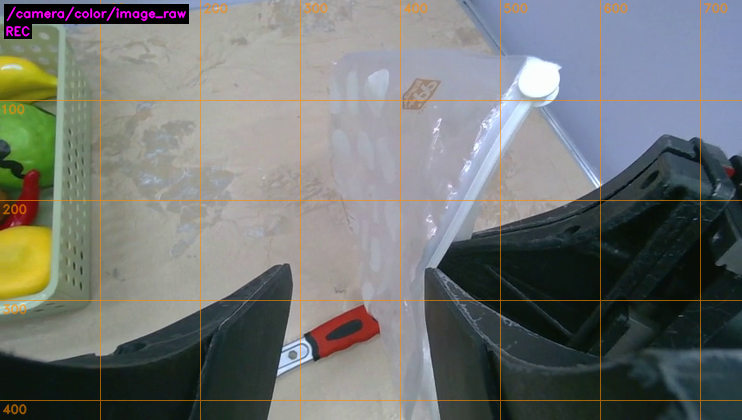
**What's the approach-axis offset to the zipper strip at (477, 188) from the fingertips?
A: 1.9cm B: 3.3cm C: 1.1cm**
B

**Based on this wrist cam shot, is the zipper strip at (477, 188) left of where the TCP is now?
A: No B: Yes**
A

